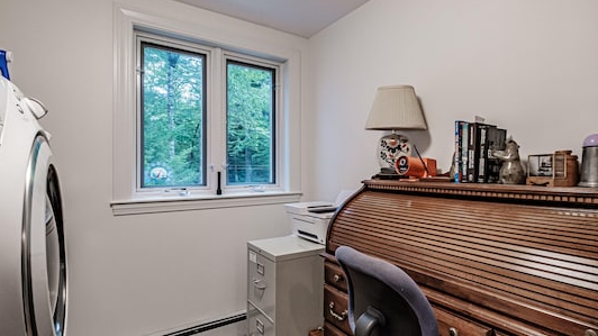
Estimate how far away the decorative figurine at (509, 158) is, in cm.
132.6
